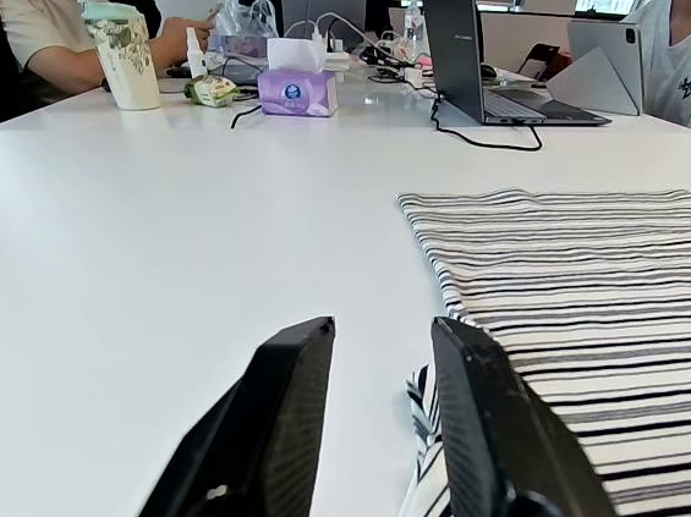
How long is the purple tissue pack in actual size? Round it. approx. 13 cm
